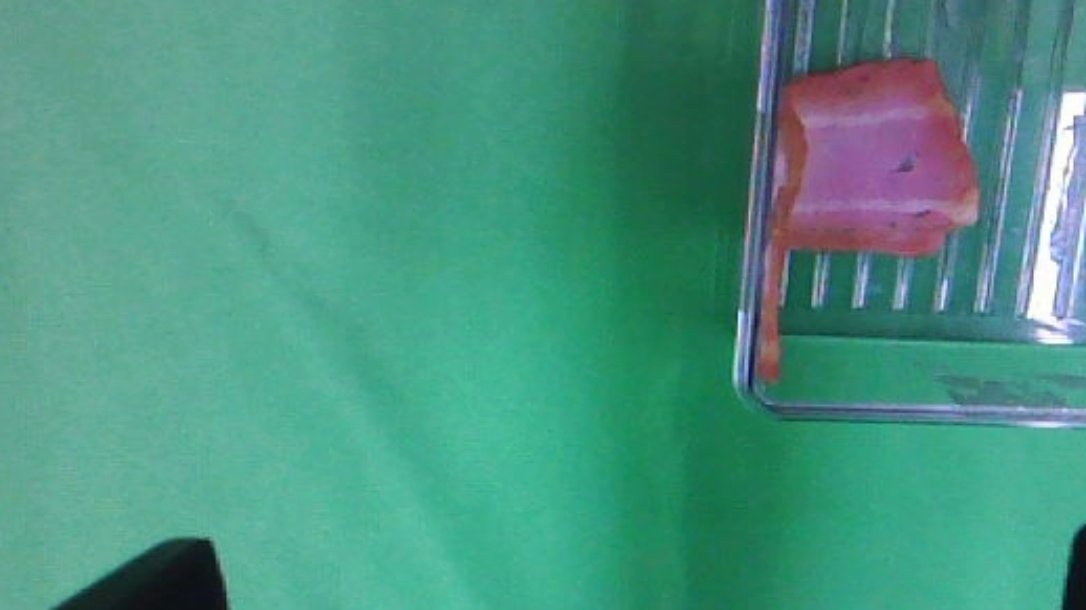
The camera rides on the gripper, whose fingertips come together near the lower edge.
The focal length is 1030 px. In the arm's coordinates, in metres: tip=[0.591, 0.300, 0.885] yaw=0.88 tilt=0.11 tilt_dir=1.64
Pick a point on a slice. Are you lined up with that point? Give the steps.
Slice: at (873, 175)
Where the gripper would land: (585, 287)
Error right in the image ≈ 0.073 m
Error up in the image ≈ 0.031 m
Image right, in the arm's axes = (cos(yaw), sin(yaw)) = (cos(0.88), sin(0.88)) = (0.637, 0.771)
Image up, in the arm's axes = (-sin(yaw), cos(yaw)) = (-0.771, 0.637)
Move = error right * image right + error up * image up = 0.073 * (0.637, 0.771) + 0.031 * (-0.771, 0.637) = (0.023, 0.076) m
Target = tip + move = (0.591, 0.300) + (0.023, 0.076) = (0.614, 0.376) m
Distance to move = sqrt(0.023^2 + 0.076^2) = 0.079 m
Lined up (within 0.02 m)? 0.079 >= 0.02, so no
